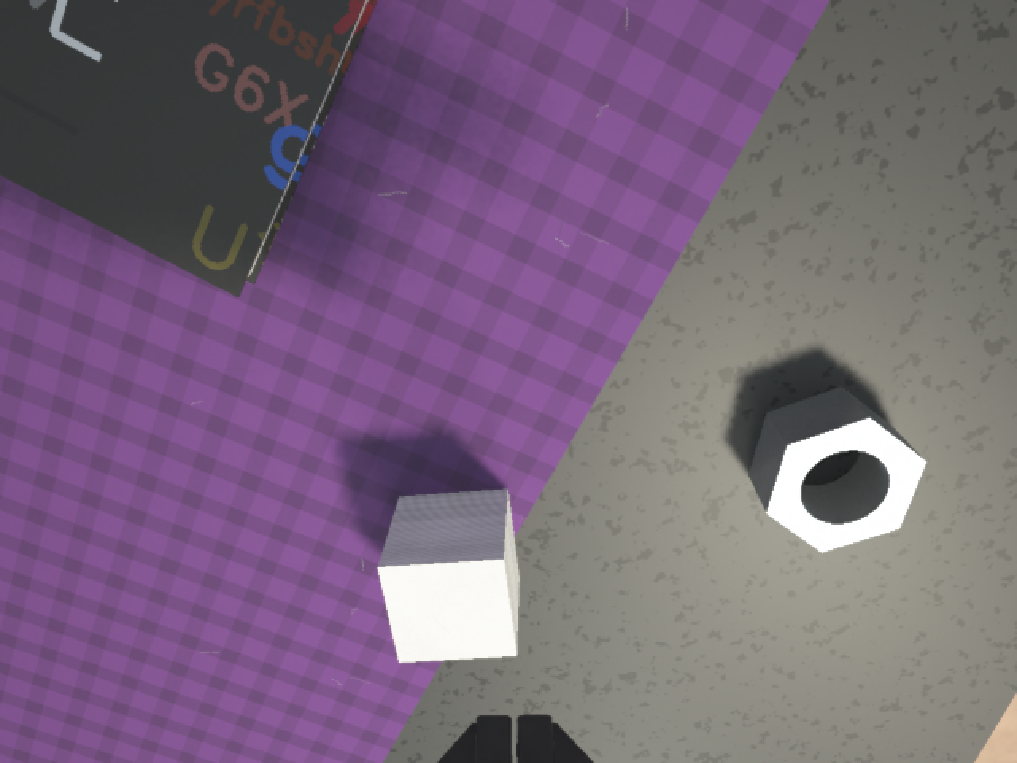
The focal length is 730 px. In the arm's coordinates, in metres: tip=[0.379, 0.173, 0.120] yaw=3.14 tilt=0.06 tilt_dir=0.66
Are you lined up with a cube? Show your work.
Cube: pixel (452, 576)
Where the gripper would land: (522, 466)
Gap right in the picture ≈ -0.016 m
Gap up in the picture ≈ -0.012 m
Picture right, in the arm's axes = (cos(yaw), sin(yaw)) = (cos(3.14), sin(3.14)) = (-1.000, 0.002)
Picture up, in the arm's axes = (-sin(yaw), cos(yaw)) = (-0.002, -1.000)
Move = gap right · picture right + gap up · picture up = -0.016 · (-1.000, 0.002) + (-0.012) · (-0.002, -1.000) = (0.016, 0.012) m
Target = tip + move = (0.379, 0.173) + (0.016, 0.012) = (0.395, 0.185) m
Distance to move = √(0.016² + 0.012²) = 0.02000 m
Lined up (within 0.02 m)? 0.02000 ≥ 0.02, so no
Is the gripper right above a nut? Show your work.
Nut: pixel (847, 496)
Where the gripper would land: (522, 466)
Gap right in the picture ≈ 0.081 m
Gap up in the picture ≈ -0.003 m
Picture right, in the arm's axes = (cos(yaw), sin(yaw)) = (cos(3.14), sin(3.14)) = (-1.000, 0.002)
Picture up, in the arm's axes = (-sin(yaw), cos(yaw)) = (-0.002, -1.000)
Move = gap right · picture right + gap up · picture up = 0.081 · (-1.000, 0.002) + (-0.003) · (-0.002, -1.000) = (-0.081, 0.003) m
Target = tip + move = (0.379, 0.173) + (-0.081, 0.003) = (0.298, 0.176) m
Distance to move = √((-0.081)² + 0.003²) = 0.081 m
Lined up (within 0.02 m)? 0.081 ≥ 0.02, so no
